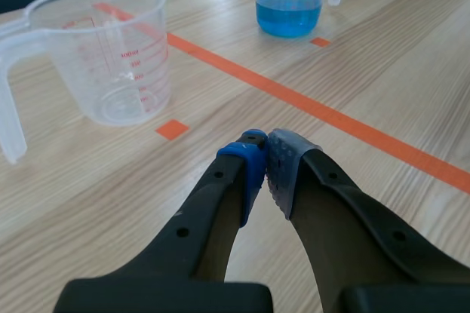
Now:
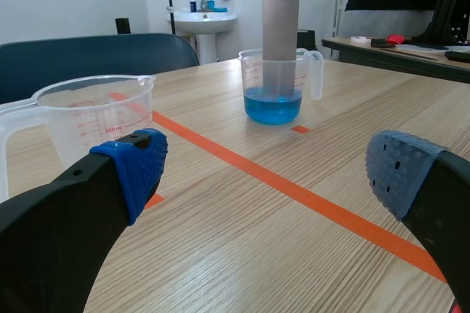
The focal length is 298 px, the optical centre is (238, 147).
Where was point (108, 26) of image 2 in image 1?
out of view
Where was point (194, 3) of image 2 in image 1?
out of view
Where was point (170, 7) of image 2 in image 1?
out of view
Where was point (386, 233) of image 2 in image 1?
[423, 154]
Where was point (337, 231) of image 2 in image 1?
[374, 155]
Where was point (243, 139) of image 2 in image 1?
[259, 55]
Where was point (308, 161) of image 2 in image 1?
[334, 78]
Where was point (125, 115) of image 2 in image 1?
[141, 36]
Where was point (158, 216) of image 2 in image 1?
[187, 147]
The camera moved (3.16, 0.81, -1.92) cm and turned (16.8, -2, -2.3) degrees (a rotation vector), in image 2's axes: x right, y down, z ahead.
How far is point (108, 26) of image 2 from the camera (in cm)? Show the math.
Same point in image 1: out of view, so can't triangulate
Depth ≈ 211.2 cm
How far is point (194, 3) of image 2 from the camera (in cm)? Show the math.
Same point in image 1: out of view, so can't triangulate
Depth ≈ 236.7 cm
